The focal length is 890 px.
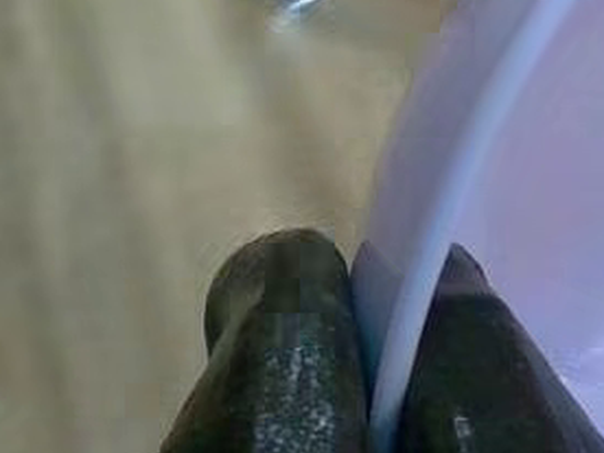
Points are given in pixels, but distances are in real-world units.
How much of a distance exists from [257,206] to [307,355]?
0.254 m

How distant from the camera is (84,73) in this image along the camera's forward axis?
317 millimetres

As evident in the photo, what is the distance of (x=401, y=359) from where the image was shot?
6.7cm

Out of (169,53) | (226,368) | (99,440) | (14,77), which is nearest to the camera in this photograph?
(226,368)

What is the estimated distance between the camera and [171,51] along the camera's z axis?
0.363 meters

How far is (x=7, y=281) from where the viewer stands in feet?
0.765

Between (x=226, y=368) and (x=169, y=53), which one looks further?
(x=169, y=53)

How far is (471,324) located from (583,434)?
1.2 cm

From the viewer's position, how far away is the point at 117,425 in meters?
0.221

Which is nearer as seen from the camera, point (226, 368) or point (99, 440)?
point (226, 368)

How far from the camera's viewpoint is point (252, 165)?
33.6 centimetres

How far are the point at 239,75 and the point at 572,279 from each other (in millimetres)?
276

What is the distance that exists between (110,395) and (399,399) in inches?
6.73

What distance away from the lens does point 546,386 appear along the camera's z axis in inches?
2.57

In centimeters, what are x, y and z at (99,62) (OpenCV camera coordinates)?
(-7.4, -6.0, 32.7)

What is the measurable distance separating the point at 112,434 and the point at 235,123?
0.532ft

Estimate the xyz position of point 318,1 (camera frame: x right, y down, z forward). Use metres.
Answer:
(0.009, -0.123, 0.483)

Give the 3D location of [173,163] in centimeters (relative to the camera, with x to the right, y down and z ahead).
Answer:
(-4.4, -2.2, 31.0)

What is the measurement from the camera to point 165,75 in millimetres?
346

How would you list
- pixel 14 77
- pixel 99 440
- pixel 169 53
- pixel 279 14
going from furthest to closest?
pixel 279 14, pixel 169 53, pixel 14 77, pixel 99 440

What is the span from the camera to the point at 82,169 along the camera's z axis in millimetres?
281

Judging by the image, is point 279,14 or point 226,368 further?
point 279,14

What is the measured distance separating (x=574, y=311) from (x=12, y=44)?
23.9cm
